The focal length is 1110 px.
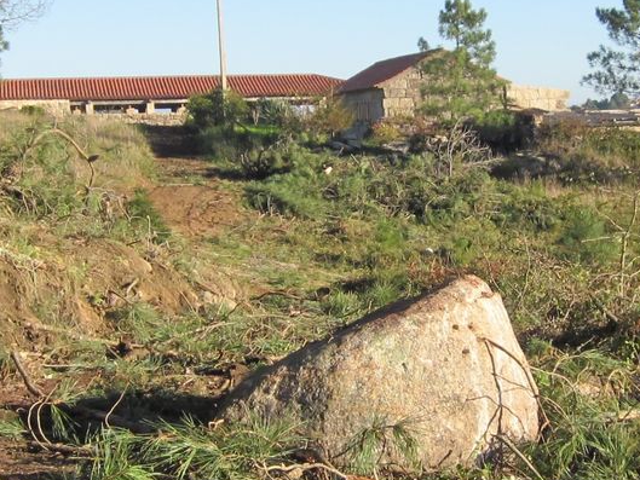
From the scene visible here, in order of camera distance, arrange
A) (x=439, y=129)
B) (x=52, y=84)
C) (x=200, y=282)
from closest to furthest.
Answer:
1. (x=200, y=282)
2. (x=439, y=129)
3. (x=52, y=84)

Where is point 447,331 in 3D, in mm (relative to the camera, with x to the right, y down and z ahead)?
(661, 479, 5761)

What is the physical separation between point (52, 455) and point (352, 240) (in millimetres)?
10671

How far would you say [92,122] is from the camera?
2711cm

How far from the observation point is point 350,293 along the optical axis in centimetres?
1238

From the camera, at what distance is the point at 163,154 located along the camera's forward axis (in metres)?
24.7

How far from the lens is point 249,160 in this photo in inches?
843

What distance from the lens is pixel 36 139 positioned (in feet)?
40.8

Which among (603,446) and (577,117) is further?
(577,117)

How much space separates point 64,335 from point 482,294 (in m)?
4.06

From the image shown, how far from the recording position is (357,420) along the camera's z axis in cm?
555

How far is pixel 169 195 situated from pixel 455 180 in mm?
4999

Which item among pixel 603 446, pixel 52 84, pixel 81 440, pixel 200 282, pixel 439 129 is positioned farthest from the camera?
pixel 52 84

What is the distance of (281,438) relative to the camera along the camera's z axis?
5307 millimetres

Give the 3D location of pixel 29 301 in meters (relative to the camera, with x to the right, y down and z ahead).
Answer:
(-2.35, 0.50, 9.24)

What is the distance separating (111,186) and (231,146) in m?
7.70

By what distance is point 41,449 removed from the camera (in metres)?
6.18

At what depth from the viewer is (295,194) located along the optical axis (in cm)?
1856

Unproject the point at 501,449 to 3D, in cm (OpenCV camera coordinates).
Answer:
(89, 103, 540)

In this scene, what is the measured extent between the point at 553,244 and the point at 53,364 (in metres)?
9.84

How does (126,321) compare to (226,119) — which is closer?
(126,321)

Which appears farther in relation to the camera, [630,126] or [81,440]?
[630,126]

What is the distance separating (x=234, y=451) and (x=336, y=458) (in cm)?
50
